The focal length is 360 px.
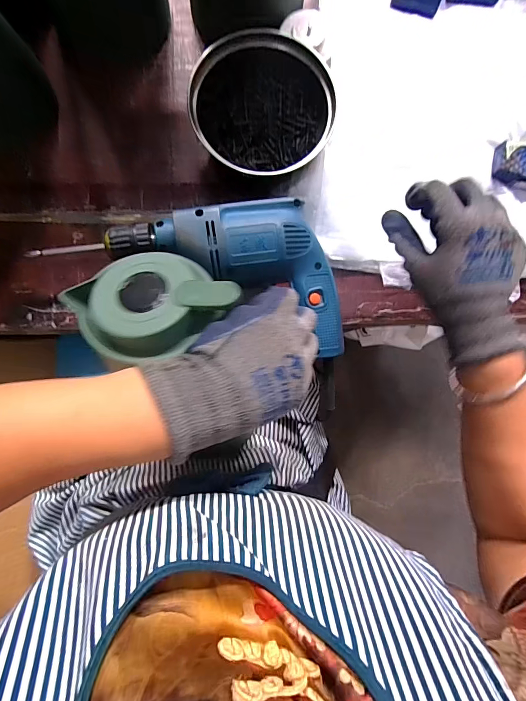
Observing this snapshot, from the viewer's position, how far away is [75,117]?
0.413 meters

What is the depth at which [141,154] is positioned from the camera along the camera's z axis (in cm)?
42.2

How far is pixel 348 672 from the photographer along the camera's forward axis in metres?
0.168

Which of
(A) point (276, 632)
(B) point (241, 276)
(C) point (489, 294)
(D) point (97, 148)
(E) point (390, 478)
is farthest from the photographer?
(E) point (390, 478)

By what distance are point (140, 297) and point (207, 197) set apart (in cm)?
22.8

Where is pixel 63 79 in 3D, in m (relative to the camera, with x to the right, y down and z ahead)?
(-0.233, -0.317, 0.417)

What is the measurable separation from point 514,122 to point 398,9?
0.661ft

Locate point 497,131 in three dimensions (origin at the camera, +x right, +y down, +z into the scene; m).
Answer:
(0.291, -0.272, 0.442)

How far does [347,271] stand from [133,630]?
38.0 centimetres

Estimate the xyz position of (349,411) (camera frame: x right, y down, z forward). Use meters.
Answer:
(0.289, 0.204, 1.186)

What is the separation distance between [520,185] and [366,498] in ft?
3.168

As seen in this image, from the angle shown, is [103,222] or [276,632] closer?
[276,632]

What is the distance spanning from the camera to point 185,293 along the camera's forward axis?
0.809ft

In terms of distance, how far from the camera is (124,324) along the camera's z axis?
0.239m

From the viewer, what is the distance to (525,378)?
0.282 metres

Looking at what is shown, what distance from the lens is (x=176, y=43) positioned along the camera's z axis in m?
0.428

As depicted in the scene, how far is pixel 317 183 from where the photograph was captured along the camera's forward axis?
39.9cm

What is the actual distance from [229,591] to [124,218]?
38.6cm

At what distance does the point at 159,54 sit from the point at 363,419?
41.43 inches

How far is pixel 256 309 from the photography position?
0.240m

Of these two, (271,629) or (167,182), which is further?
(167,182)

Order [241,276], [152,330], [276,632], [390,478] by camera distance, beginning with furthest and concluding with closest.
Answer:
1. [390,478]
2. [241,276]
3. [152,330]
4. [276,632]

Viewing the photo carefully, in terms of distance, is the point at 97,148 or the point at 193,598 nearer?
the point at 193,598
